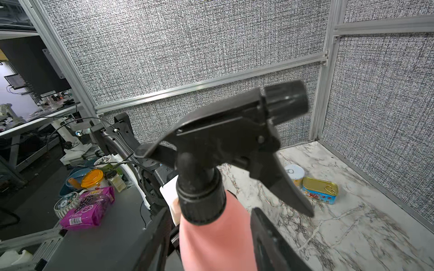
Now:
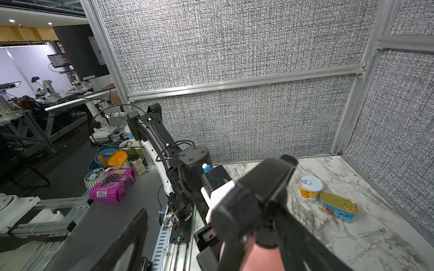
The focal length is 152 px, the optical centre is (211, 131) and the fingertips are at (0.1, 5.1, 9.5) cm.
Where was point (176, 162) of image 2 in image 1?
[147, 172]
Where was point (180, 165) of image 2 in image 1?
[150, 174]
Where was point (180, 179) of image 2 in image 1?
[153, 189]
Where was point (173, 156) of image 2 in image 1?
[143, 166]
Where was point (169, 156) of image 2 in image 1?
[139, 166]
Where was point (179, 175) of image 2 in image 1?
[152, 184]
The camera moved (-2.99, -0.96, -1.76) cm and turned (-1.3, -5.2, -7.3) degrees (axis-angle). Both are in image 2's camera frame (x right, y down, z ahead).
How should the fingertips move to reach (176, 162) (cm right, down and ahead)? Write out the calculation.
Same point in image 1: (147, 172)
Lens distortion: small
Without the rotation = (147, 172) rotated by (1.3, 5.2, 7.3) degrees = (159, 160)
Shift in x = 159 - 176 = -17 px
Pixels from centre = 159 - 211 = -52 px
Depth = (focal length * move right - pixels from centre * move ahead) / shift = (152 * (-2.99) - (-52) * (-1.76)) / (-17) = (-454.48 - 91.52) / (-17) = -546 / (-17) = 32.1 cm
Right of the camera: about -7.5 cm
Down from the camera: about 6.1 cm
From the fingertips = (right, down, depth) - fingertips = (-7.5, 6.1, 32.1) - (0.1, 5.1, 9.5) = (-7.6, 1.0, 22.6) cm
Between the fingers? no
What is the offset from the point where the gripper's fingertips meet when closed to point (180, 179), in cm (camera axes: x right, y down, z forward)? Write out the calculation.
Same point in image 1: (153, 189)
Lens distortion: small
Without the rotation = (153, 189) rotated by (1.3, 5.2, 7.3) degrees = (162, 177)
Shift in x = 162 - 180 = -18 px
Pixels from centre = 162 - 211 = -49 px
Depth = (focal length * move right - pixels from centre * move ahead) / shift = (152 * (-2.99) - (-49) * (-1.76)) / (-18) = (-454.48 - 86.24) / (-18) = -540.72 / (-18) = 30.0 cm
Right of the camera: about -6.1 cm
Down from the camera: about 8.9 cm
From the fingertips = (right, down, depth) - fingertips = (-6.1, 8.9, 30.0) - (0.1, 5.1, 9.5) = (-6.2, 3.8, 20.5) cm
Between the fingers? no
